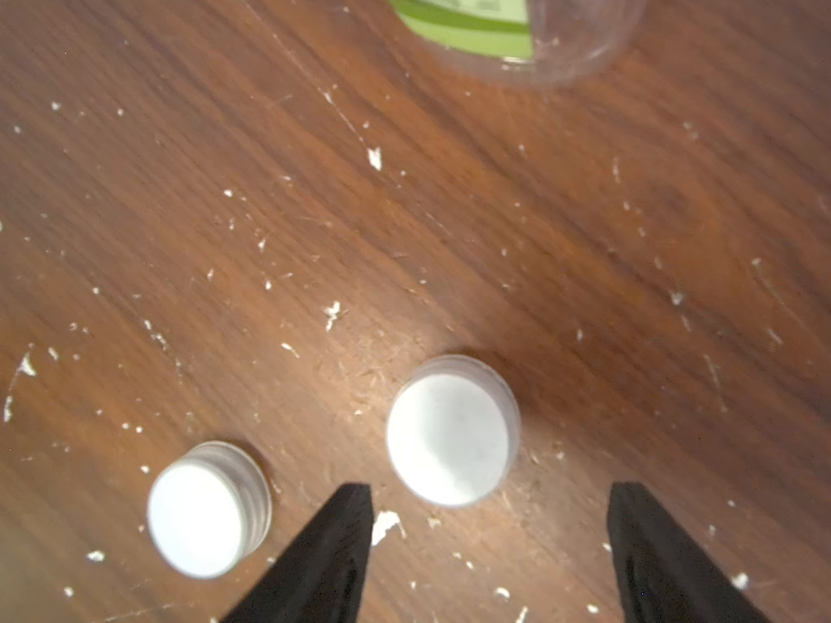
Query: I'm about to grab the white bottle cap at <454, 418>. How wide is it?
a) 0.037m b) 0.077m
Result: a
